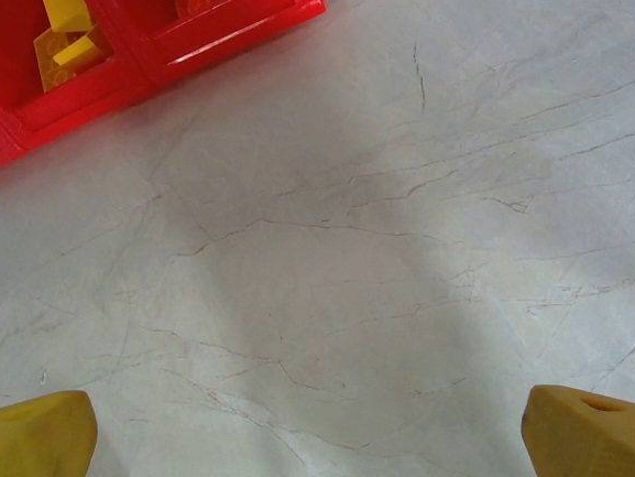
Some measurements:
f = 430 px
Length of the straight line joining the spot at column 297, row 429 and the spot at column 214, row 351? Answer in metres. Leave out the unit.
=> 0.069
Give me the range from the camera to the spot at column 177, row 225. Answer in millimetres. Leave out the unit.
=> 289
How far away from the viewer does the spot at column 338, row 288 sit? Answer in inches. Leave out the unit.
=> 9.5
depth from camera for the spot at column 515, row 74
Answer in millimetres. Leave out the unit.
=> 232
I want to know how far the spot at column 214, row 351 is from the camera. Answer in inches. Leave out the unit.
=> 10.3
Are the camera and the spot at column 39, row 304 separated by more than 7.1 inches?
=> Yes.
